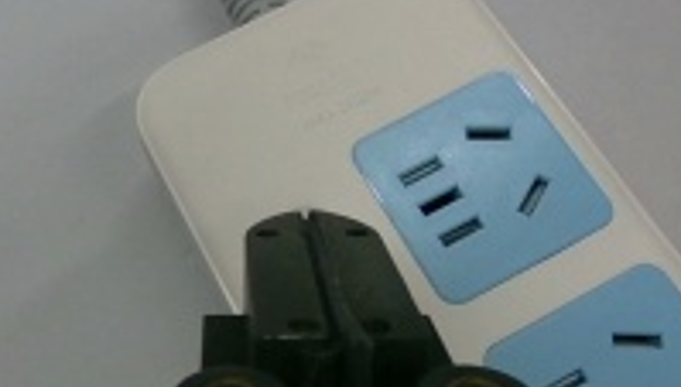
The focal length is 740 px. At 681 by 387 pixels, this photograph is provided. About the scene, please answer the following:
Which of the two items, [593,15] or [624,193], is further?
[593,15]

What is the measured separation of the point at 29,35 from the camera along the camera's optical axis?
0.18 metres

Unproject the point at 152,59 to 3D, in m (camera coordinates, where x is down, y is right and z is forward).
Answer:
(-0.032, -0.046, 0.177)

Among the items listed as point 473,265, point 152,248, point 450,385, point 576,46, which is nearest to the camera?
point 450,385

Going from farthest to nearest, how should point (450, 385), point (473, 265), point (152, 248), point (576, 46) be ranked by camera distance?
point (576, 46)
point (152, 248)
point (473, 265)
point (450, 385)

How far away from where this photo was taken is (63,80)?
0.17 m

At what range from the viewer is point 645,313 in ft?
0.41

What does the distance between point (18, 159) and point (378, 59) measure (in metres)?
0.09

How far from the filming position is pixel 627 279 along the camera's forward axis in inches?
5.03

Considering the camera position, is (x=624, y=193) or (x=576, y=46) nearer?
(x=624, y=193)

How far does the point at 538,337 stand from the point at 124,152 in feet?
0.32

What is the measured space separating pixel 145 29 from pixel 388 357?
12.8 cm

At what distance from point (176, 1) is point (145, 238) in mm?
63

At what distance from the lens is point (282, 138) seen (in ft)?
0.45

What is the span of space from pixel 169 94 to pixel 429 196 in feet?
0.17

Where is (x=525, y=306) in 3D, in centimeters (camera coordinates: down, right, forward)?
(1.9, 3.0, 12.6)

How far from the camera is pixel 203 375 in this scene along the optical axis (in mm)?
74

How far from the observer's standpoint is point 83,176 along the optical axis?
165 mm

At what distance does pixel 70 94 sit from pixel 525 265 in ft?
0.36

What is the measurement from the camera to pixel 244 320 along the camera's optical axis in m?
0.09

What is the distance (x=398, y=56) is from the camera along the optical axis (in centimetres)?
14.5

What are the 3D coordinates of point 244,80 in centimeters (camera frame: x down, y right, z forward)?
(-2.2, -1.9, 14.3)

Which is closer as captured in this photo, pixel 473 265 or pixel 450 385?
pixel 450 385
